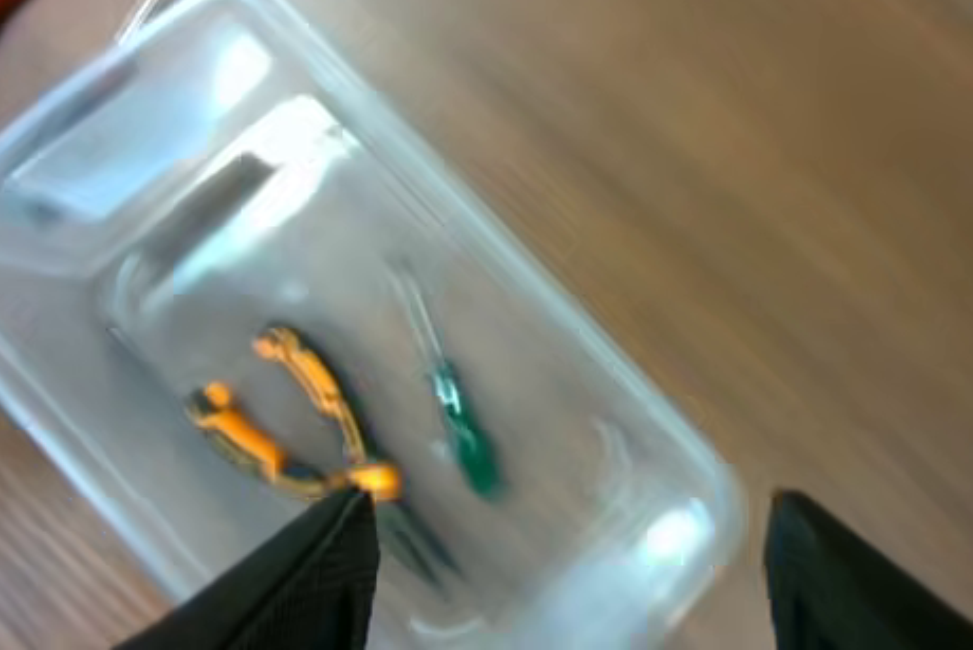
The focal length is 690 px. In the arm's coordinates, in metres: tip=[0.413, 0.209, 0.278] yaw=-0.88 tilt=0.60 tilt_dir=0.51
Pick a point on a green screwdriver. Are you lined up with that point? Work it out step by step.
Green screwdriver: pixel (468, 439)
Where the gripper would land if lowered vertically: (510, 412)
Offset right in the image: about -0.022 m
Offset up in the image: about -0.014 m
Image right, in the arm's axes = (cos(yaw), sin(yaw)) = (cos(-0.88), sin(-0.88)) = (0.637, -0.771)
Image up, in the arm's axes = (-sin(yaw), cos(yaw)) = (0.771, 0.637)
Move = offset right * image right + offset up * image up = -0.022 * (0.637, -0.771) + (-0.014) * (0.771, 0.637) = (-0.025, 0.008) m
Target = tip + move = (0.413, 0.209) + (-0.025, 0.008) = (0.388, 0.217) m
Distance to move = sqrt((-0.025)^2 + 0.008^2) = 0.026 m
Lined up (within 0.02 m)? 0.026 >= 0.02, so no
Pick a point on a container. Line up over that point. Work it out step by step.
Container: pixel (206, 197)
Where the gripper would land if lowered vertically: (510, 412)
Offset right in the image: about -0.172 m
Offset up in the image: about 0.118 m
Image right, in the arm's axes = (cos(yaw), sin(yaw)) = (cos(-0.88), sin(-0.88)) = (0.637, -0.771)
Image up, in the arm's axes = (-sin(yaw), cos(yaw)) = (0.771, 0.637)
Move = offset right * image right + offset up * image up = -0.172 * (0.637, -0.771) + 0.118 * (0.771, 0.637) = (-0.019, 0.208) m
Target = tip + move = (0.413, 0.209) + (-0.019, 0.208) = (0.394, 0.417) m
Distance to move = sqrt((-0.019)^2 + 0.208^2) = 0.209 m
Lined up before moving (within 0.02 m)? 0.209 >= 0.02, so no
